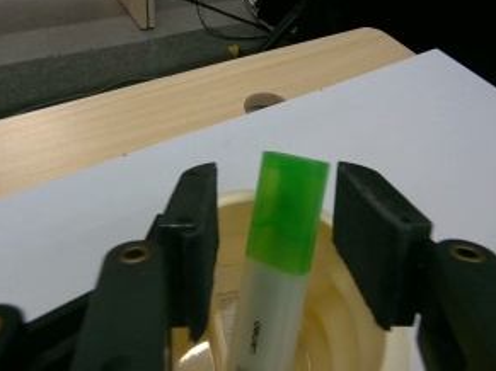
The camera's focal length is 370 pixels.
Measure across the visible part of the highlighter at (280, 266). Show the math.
Real span ≈ 2.2 cm
Edge pixels: (245, 260), (309, 271)
Span in the image = sqrt((309 - 245)^2 + (271 - 260)^2) = 65 px
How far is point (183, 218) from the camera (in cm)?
7.5
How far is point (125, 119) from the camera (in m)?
0.329
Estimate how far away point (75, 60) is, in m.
1.420
